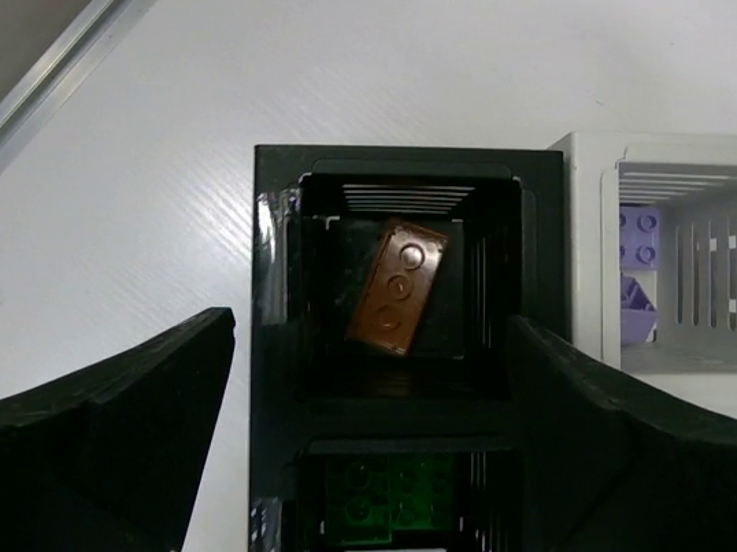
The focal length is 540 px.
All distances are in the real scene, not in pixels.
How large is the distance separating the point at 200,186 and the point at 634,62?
0.269 m

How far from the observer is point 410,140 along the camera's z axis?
1.025 ft

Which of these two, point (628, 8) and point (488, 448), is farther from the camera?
point (628, 8)

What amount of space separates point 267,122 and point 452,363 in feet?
0.565

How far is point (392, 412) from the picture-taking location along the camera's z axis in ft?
0.591

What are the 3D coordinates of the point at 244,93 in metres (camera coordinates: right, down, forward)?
(-0.072, -0.106, 0.312)

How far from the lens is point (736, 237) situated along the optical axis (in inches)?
8.94

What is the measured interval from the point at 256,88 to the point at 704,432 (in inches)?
11.71

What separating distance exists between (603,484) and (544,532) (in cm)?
3.8

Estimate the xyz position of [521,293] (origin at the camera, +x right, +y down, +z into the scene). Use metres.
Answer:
(0.053, 0.006, 0.184)

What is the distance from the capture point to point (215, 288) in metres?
0.310

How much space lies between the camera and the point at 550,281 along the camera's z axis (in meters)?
0.184

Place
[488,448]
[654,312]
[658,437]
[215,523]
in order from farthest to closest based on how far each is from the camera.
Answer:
[215,523], [654,312], [488,448], [658,437]

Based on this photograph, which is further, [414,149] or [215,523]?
[215,523]

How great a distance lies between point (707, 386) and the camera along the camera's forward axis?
0.182m

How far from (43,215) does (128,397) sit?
26.7 centimetres

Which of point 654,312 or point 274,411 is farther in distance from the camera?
point 654,312

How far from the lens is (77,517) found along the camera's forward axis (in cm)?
8.0

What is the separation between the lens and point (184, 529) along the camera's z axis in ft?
0.399

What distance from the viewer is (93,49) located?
317 mm

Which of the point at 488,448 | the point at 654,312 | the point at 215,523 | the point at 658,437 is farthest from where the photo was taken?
the point at 215,523

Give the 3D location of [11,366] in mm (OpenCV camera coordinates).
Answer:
(-201, 51, 309)

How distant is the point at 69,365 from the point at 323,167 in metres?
0.218
